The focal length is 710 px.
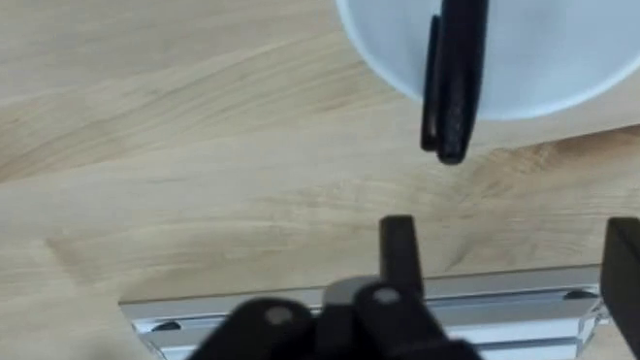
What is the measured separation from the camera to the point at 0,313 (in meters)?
0.457

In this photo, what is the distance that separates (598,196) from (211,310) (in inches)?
8.99

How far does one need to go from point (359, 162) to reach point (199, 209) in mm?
91

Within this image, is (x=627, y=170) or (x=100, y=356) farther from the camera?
(x=100, y=356)

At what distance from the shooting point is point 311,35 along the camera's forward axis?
1.005ft

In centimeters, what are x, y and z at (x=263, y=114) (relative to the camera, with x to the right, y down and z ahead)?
(-2.6, -3.0, 33.6)

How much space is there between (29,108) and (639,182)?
297 millimetres

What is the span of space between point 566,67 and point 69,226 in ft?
0.960

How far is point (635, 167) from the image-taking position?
34.1cm

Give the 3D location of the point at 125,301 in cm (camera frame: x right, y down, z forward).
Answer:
(-11.6, 7.3, 44.0)

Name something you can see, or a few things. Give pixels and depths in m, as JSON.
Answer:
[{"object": "capped marker pen", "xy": [467, 16], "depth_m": 0.149}]

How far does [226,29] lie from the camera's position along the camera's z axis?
0.307 meters

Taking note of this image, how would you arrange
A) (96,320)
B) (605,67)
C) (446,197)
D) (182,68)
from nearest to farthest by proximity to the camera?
(605,67), (182,68), (446,197), (96,320)

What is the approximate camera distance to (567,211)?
1.196 feet

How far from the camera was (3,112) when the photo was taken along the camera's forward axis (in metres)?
0.347

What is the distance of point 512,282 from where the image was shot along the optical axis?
40.4 cm

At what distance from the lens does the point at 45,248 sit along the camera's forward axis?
41.2cm

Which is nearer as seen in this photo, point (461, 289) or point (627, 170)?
point (627, 170)
